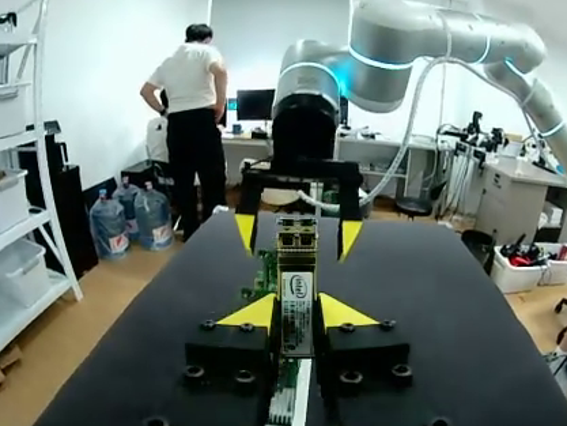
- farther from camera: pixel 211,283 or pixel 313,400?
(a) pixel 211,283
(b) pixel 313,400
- (a)
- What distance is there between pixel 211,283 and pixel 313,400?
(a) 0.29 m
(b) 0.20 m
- (a)
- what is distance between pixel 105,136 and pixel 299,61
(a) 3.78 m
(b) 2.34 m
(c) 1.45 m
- (b)
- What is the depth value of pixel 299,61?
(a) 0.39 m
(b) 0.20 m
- (a)
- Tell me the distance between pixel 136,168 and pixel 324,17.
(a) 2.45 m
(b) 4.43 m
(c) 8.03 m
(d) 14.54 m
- (a)
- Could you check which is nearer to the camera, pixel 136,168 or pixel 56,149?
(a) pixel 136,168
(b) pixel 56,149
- (b)
